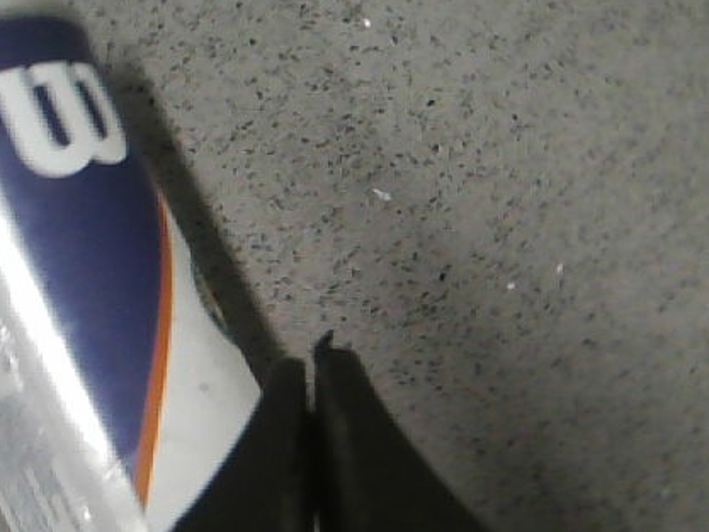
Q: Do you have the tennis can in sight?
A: Yes
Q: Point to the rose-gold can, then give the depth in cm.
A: Not in this picture
